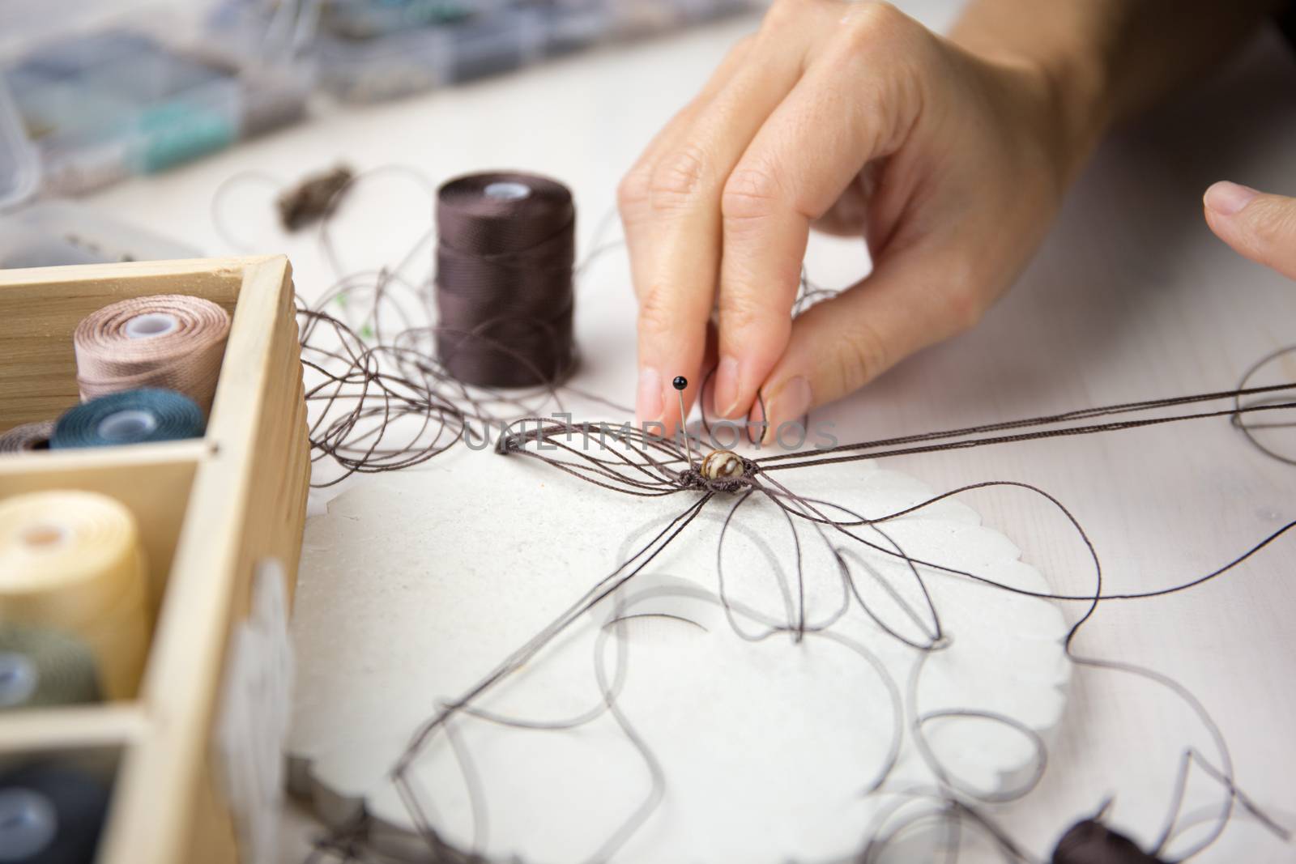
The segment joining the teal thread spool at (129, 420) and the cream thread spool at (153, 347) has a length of 1.7 cm.
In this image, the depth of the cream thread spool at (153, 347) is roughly 32.4 cm.
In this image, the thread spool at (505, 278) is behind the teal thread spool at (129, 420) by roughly 9.4 cm.
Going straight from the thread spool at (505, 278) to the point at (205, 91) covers 19.8 cm.
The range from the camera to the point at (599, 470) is 37.4 cm.
